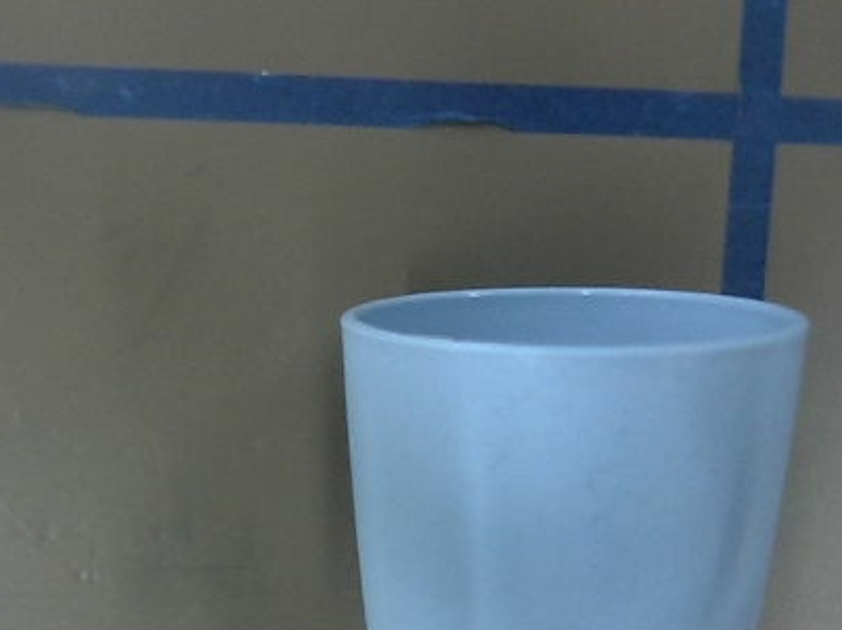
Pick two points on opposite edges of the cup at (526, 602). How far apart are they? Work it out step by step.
True size ~ 6.7 cm
Opposite edges: (365, 602), (761, 602)
Apparent size = 761 - 365 = 396 px
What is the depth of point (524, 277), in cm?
21.0
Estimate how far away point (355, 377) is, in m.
0.17
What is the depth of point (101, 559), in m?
0.21
